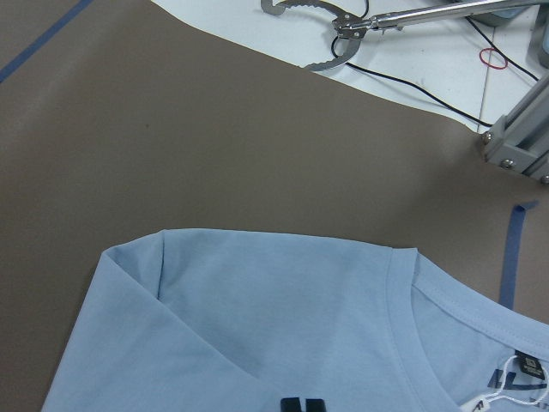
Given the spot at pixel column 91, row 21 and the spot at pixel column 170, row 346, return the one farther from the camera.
The spot at pixel column 91, row 21.

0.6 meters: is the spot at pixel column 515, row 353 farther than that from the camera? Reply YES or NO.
NO.

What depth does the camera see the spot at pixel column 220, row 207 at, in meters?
0.271 meters.

